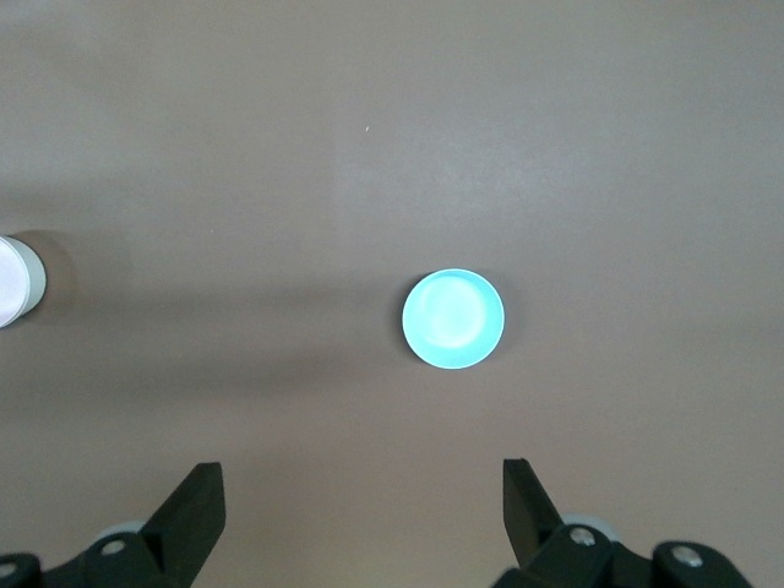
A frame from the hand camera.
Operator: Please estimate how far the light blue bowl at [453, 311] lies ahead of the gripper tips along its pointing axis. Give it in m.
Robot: 0.421
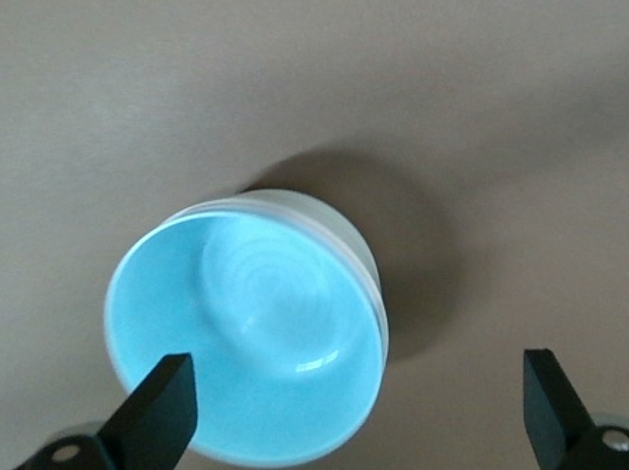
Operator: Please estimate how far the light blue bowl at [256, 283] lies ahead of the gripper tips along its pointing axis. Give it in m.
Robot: 0.101
